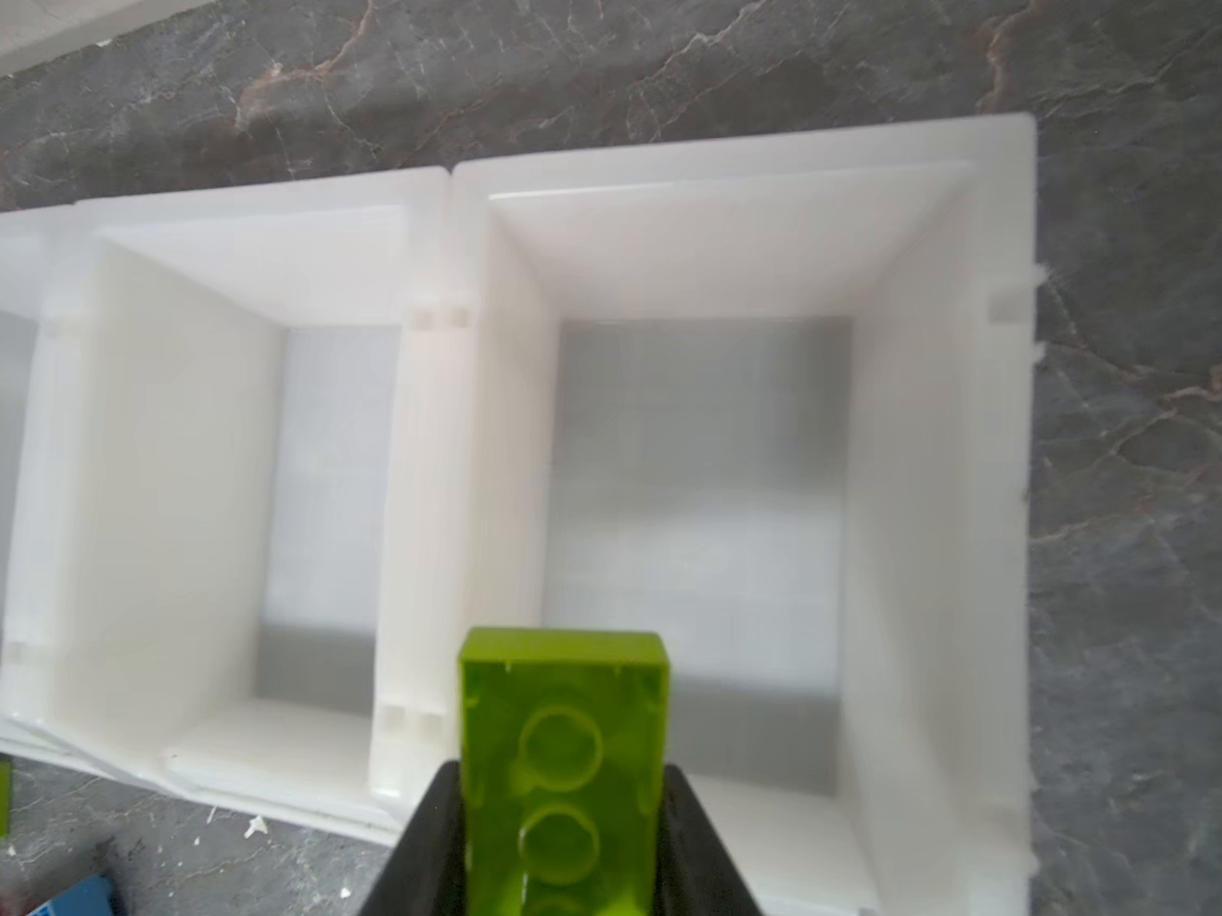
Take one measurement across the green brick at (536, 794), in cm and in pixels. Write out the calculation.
Actual span: about 3.0 cm
Edge pixels: (462, 794), (661, 794)
Span in the image = 661 - 462 = 199 px
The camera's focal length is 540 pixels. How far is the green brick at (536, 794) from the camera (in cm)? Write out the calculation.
Distance from the camera = focal length * actual span / span in the image = 540 * 3.0 / 199 = 8.1 cm
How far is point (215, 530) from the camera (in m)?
0.20
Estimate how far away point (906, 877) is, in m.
0.12
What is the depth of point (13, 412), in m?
0.23
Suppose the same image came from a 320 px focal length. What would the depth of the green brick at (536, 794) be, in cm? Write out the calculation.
Distance from the camera = focal length * actual span / span in the image = 320 * 3.0 / 199 = 4.8 cm
